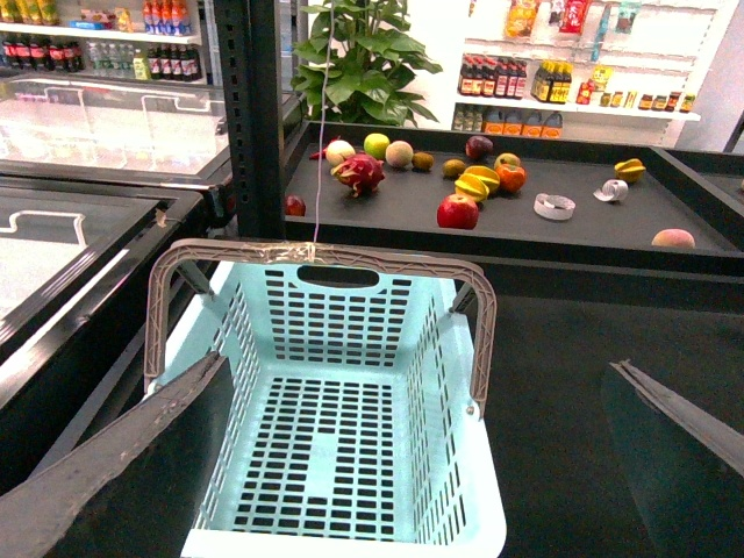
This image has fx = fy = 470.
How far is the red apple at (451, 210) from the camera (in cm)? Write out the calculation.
Real span: about 9.4 cm
Opposite edges: (437, 210), (478, 210)
Apparent span = 478 - 437 = 41 px
Depth = focal length * real span / apparent span = 470 * 9.4 / 41 = 107.8 cm
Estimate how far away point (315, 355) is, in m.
0.68
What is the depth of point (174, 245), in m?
0.39
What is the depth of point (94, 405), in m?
0.53
